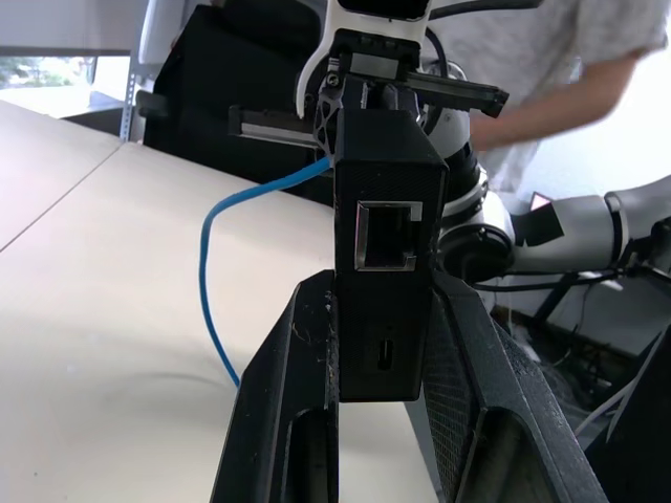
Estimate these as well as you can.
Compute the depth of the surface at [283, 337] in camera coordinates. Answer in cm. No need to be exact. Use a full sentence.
In this image, the depth of the surface at [283, 337] is roughly 7cm.
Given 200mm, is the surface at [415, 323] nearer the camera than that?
Yes.
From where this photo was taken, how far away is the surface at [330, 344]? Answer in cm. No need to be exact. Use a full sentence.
In camera coordinates, the surface at [330, 344] has a depth of 7cm.
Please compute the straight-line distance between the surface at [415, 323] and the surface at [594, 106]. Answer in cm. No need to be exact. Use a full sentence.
The distance separating the surface at [415, 323] and the surface at [594, 106] is roughly 92cm.
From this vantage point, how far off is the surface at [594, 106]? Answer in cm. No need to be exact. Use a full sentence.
In camera coordinates, the surface at [594, 106] has a depth of 80cm.
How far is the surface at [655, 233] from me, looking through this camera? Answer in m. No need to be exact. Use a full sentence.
The camera is separated from the surface at [655, 233] by 0.32m.
